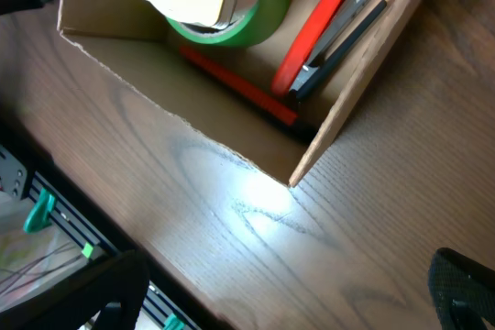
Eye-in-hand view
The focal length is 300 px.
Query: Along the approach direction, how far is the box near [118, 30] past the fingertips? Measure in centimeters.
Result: 18 centimeters
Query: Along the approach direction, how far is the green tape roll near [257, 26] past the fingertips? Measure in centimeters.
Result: 16 centimeters
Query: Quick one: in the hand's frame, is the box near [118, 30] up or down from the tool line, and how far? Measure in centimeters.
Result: up by 7 centimeters
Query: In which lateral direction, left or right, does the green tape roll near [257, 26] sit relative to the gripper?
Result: left
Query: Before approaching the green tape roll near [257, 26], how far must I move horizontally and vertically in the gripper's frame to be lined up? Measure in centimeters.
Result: left by 2 centimeters and up by 7 centimeters
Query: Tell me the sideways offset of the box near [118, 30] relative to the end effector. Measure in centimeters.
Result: left by 13 centimeters
